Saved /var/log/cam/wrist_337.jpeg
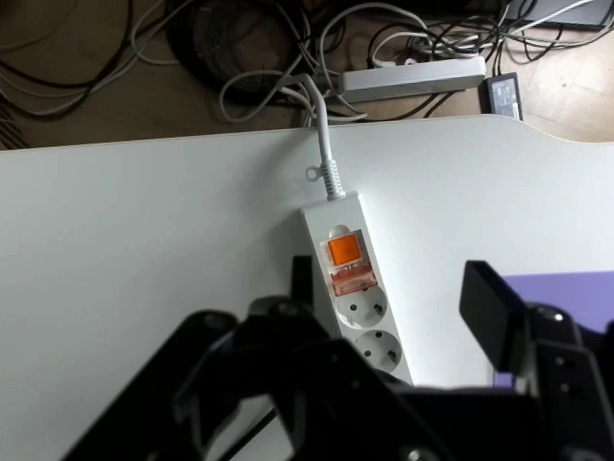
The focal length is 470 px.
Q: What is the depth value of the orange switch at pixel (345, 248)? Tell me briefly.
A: About 36.0 cm.
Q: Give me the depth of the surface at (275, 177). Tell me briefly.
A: It's 38.7 cm away.
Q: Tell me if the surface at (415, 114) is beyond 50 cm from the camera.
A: Yes
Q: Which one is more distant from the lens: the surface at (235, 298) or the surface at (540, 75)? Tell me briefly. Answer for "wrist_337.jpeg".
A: The surface at (540, 75) sits farther back.
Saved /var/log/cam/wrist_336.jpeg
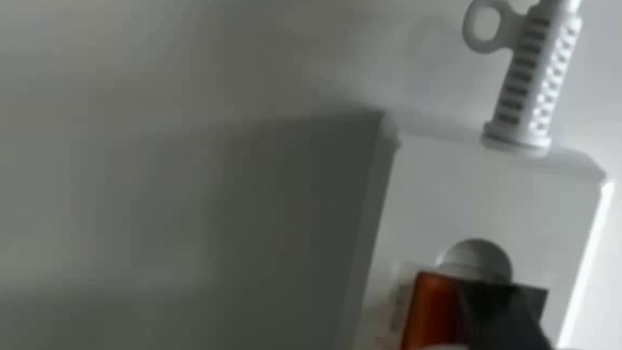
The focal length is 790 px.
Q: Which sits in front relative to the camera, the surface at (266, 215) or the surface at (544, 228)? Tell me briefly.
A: Pretty sure it's the surface at (544, 228).
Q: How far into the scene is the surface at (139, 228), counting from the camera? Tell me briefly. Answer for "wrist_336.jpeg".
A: The depth is 20.7 cm.
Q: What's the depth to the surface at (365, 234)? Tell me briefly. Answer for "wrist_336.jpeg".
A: The camera is 16.8 cm from the surface at (365, 234).
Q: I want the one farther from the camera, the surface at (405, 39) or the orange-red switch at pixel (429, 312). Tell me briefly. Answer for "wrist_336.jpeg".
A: My answer is the surface at (405, 39).
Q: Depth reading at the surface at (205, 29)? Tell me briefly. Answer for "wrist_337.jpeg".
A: Roughly 105.9 cm from the viewpoint.
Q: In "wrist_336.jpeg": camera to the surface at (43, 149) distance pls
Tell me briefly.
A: The camera is 20.5 cm from the surface at (43, 149).
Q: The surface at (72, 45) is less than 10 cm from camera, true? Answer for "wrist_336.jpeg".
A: No
